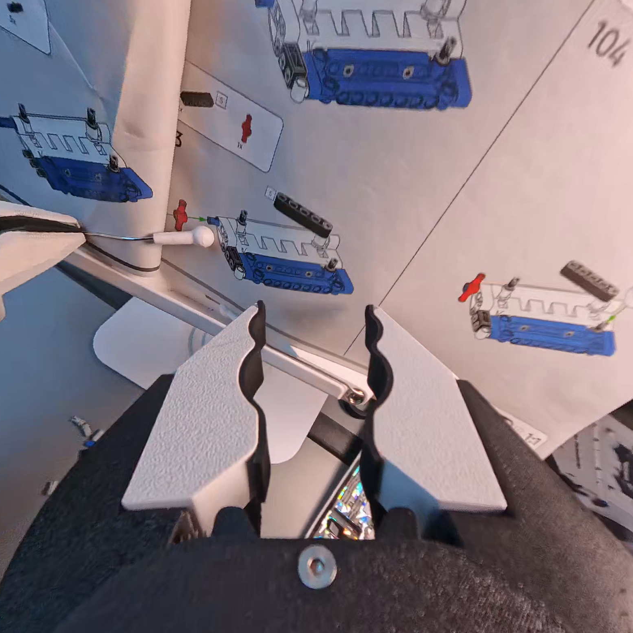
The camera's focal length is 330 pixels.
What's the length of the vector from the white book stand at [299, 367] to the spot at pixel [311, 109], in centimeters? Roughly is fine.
approximately 12 centimeters
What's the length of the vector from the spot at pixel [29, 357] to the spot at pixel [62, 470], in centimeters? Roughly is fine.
approximately 11 centimeters
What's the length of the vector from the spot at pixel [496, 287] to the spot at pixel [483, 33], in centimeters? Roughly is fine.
approximately 9 centimeters
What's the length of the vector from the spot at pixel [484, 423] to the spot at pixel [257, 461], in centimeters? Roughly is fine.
approximately 5 centimeters
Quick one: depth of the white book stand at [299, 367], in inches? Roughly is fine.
approximately 7 inches
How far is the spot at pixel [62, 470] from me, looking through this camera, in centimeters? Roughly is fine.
approximately 26 centimeters
